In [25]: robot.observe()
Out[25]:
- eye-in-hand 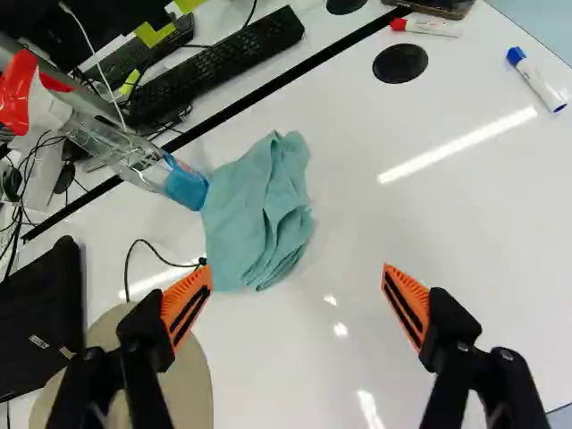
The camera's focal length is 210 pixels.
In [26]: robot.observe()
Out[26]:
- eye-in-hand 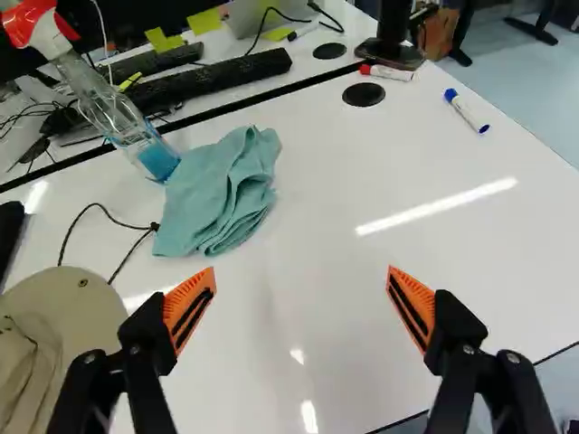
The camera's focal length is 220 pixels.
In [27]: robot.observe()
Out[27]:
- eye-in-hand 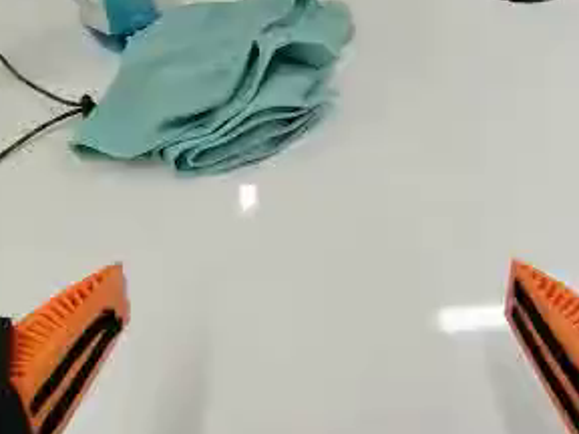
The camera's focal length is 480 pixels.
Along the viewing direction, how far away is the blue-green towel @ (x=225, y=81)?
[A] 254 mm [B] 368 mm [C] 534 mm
B
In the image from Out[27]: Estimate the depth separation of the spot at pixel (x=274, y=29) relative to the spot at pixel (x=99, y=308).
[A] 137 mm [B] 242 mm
B
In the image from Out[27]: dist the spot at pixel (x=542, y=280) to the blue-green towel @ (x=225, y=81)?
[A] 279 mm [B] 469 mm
A
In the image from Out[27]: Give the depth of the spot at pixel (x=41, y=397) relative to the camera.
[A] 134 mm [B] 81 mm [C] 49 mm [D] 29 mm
A
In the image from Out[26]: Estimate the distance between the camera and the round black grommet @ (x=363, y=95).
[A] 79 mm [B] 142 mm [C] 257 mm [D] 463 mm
D
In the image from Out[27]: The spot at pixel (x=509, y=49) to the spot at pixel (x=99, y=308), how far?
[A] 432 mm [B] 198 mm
A
